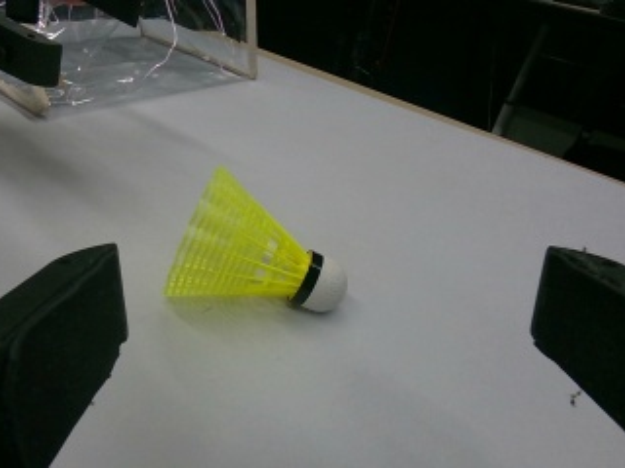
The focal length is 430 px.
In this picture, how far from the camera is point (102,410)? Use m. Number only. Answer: 0.149
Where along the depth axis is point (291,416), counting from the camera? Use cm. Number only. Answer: 16.3
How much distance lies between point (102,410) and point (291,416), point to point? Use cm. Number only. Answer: 7.0
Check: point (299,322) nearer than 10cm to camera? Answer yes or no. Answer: no
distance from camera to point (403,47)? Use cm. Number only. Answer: 159.8
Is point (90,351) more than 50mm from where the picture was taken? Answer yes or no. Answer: yes
